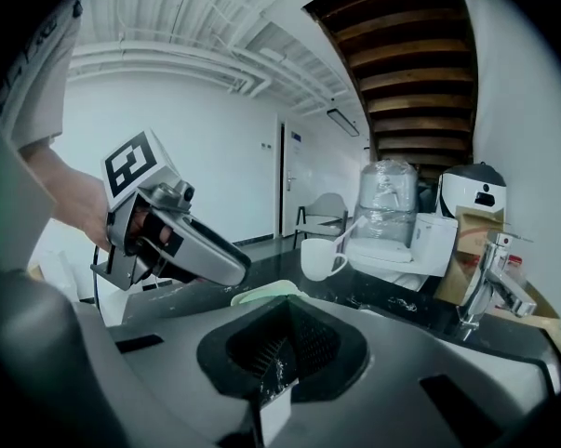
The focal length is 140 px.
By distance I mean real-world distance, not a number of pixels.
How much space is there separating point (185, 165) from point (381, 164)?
2.075 metres

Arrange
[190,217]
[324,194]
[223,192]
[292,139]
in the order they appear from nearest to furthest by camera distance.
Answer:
[190,217], [324,194], [223,192], [292,139]

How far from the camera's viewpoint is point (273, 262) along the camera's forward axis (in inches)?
16.03

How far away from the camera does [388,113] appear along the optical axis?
45.56 inches

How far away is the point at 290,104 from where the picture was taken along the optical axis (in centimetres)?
213.8

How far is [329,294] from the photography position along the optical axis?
263 mm

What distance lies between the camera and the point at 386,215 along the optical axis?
101.5 cm

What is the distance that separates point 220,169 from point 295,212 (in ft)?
4.938

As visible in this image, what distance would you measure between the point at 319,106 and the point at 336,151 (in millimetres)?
1302

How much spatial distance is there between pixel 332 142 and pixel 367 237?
110.30 inches

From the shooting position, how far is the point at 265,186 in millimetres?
2216

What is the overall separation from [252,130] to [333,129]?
85.72 inches

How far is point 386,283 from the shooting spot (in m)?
0.276

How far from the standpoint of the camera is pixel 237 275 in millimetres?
127

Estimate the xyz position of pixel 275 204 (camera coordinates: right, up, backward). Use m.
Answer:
(-0.081, 0.344, -2.398)

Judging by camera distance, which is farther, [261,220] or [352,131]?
[352,131]

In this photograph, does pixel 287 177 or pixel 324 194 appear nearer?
pixel 324 194

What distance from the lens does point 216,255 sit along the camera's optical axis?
0.119 meters

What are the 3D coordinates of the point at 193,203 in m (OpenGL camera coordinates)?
(-1.095, 0.266, -1.607)

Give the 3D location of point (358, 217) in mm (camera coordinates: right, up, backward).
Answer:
(737, 60, -1221)

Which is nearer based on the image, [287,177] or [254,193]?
[254,193]

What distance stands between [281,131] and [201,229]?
2556mm

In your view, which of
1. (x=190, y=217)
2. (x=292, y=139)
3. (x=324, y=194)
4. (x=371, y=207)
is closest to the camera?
(x=190, y=217)
